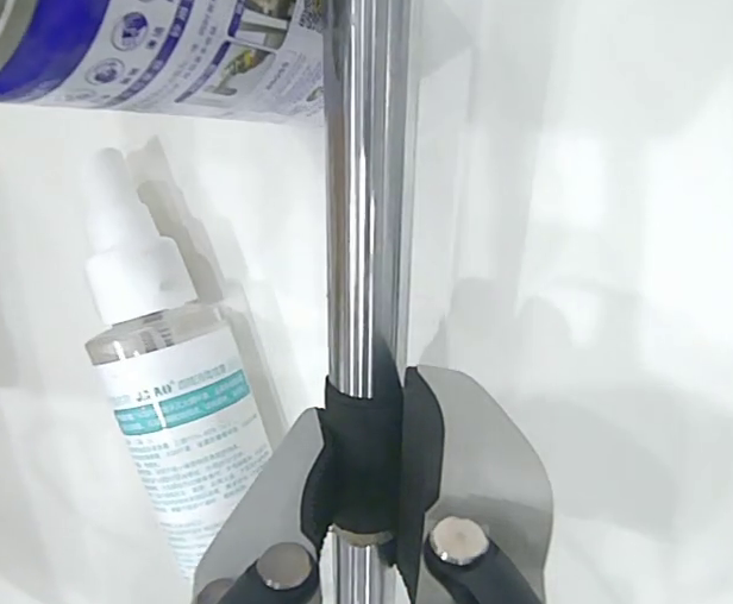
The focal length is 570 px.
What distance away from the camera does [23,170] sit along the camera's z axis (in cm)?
20.4

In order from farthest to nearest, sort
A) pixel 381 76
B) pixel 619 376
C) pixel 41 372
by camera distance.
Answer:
pixel 41 372, pixel 619 376, pixel 381 76

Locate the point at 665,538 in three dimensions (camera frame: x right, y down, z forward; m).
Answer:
(0.074, 0.060, 0.133)

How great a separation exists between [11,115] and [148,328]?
4.13 inches

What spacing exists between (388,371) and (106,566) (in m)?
0.214

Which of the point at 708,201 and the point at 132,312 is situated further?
the point at 132,312

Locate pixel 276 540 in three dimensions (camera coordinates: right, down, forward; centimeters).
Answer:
(-1.5, 3.8, 8.8)

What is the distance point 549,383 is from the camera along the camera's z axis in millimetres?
138

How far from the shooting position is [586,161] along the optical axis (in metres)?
0.123

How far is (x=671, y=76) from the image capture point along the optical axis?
11.3cm

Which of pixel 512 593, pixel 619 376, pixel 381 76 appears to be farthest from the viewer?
pixel 619 376

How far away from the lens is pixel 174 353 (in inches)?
5.80

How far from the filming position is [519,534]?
8.3 cm

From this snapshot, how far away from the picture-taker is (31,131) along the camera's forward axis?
0.644 ft

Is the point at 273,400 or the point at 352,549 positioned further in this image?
the point at 273,400

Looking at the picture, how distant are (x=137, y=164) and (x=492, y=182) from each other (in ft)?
0.356

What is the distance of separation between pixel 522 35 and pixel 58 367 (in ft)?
0.658

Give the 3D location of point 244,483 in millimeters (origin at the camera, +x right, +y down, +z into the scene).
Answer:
(-35, 53, 159)

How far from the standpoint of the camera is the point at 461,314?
0.145 meters

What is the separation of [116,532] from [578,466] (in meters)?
0.199

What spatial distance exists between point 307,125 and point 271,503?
0.315 feet

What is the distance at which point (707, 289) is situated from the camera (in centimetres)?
11.8

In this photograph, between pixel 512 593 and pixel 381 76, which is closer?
pixel 512 593
